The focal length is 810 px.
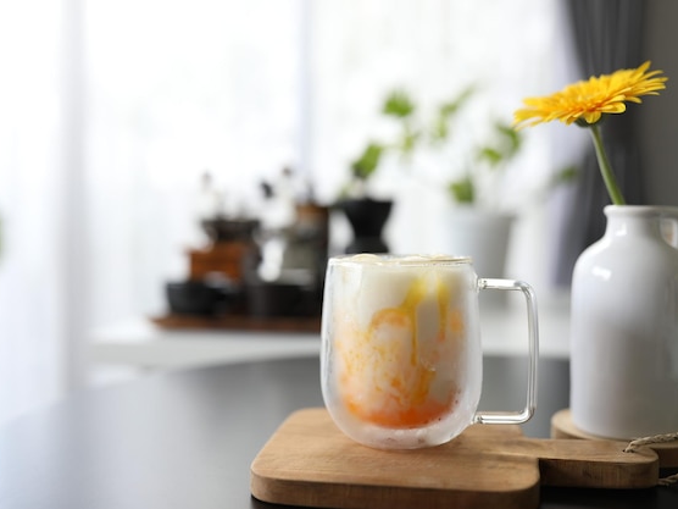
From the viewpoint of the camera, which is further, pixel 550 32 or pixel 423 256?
pixel 550 32

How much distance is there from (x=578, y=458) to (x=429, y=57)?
8.00ft

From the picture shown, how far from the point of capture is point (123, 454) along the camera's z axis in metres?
0.68

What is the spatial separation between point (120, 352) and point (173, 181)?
1.17 m

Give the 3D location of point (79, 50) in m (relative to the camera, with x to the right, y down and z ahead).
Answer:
(-0.88, -0.69, 2.73)

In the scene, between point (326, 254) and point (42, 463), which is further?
point (326, 254)

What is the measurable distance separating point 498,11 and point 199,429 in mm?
2368

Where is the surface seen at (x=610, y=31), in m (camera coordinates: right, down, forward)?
(0.85, -0.70, 2.53)

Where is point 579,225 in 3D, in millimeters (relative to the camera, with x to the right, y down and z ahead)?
(785, -95, 2640)

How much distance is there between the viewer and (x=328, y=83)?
3.02 metres

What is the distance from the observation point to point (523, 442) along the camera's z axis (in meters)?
0.65

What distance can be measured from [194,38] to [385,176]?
86 centimetres

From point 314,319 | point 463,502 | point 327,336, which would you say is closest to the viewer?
point 463,502

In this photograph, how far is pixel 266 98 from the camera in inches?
120

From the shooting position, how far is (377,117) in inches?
117

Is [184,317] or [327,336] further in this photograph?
[184,317]

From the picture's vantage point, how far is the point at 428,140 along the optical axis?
8.46ft

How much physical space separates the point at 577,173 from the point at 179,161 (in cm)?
138

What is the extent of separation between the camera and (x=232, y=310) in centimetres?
210

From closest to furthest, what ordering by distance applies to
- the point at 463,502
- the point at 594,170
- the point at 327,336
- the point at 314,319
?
1. the point at 463,502
2. the point at 327,336
3. the point at 314,319
4. the point at 594,170

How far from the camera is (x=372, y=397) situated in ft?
2.03

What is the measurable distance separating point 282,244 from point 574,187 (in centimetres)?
103

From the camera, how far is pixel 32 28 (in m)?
2.63
